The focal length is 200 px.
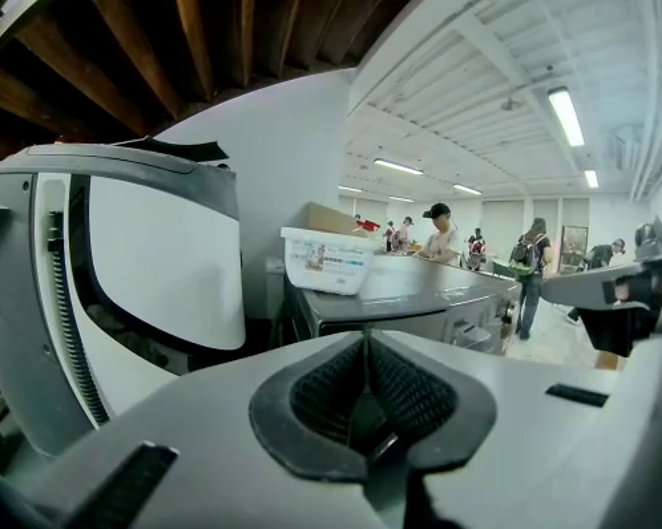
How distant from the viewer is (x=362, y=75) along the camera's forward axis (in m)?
1.28

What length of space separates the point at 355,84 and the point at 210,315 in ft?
6.85

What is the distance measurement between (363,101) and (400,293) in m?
2.22

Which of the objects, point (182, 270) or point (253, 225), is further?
point (253, 225)

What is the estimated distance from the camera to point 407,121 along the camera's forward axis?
7.255ft

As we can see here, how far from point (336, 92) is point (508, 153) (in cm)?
307.9

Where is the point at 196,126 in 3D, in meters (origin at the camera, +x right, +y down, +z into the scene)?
(-0.985, -0.909, 1.107)

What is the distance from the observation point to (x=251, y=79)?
42.63 inches

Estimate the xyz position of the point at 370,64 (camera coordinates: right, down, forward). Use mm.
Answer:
(252, -1597, 1126)

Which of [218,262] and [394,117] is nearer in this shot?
[218,262]

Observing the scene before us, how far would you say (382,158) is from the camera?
11.549ft

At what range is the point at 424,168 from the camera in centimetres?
369.0

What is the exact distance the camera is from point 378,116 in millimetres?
2172

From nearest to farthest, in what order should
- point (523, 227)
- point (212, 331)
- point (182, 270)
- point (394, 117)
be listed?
point (182, 270) → point (212, 331) → point (394, 117) → point (523, 227)

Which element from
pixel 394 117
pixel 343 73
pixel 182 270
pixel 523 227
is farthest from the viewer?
pixel 523 227

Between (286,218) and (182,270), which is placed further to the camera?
(286,218)

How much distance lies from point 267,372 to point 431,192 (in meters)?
5.15

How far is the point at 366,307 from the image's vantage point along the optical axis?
29.1 centimetres

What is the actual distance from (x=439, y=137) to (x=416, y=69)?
1.44m

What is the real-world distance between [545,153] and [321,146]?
3564 millimetres

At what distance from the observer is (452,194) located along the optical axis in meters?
4.25

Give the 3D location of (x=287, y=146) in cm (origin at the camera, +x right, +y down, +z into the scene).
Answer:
(-36.6, -91.1, 142.5)

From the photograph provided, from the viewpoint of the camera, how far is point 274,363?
86mm
